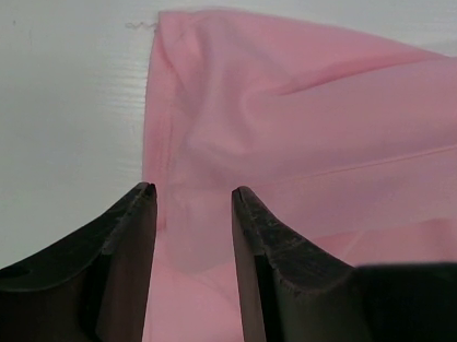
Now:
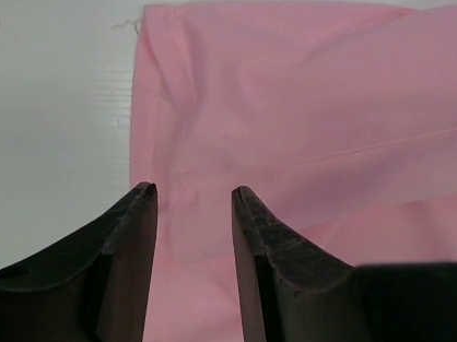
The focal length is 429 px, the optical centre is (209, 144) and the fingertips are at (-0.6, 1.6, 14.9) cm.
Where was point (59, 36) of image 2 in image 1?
[73, 37]
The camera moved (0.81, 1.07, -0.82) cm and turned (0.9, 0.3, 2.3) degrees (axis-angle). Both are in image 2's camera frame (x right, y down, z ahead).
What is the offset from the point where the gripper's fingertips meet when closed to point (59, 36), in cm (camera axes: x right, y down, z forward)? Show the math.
Same point in image 1: (73, 37)
Lens distortion: small
Without the rotation = (73, 37) rotated by (-0.9, -0.3, -2.3) degrees = (67, 50)
Disparity in y = 50 − 36 = 14 px
Pixels from centre = 50 − 144 = -94 px
Depth = (focal length × move down − pixels from centre × move ahead) / disparity = (429 × 1.07 − (-94) × (-0.82)) / 14 = (459.03 − 77.08) / 14 = 381.95 / 14 = 27.3 cm
Right of the camera = (x − centre x) × depth / focal length = (59 − 209) × 27.3 / 429 = -9.5 cm
Down from the camera = (y − centre y) × depth / focal length = (36 − 144) × 27.3 / 429 = -6.9 cm
Offset = (right, down, depth) − fingertips = (-9.5, -6.9, 27.3) − (-0.6, 1.6, 14.9) = (-8.9, -8.5, 12.4) cm
Would the fingertips close on that exact spot? no
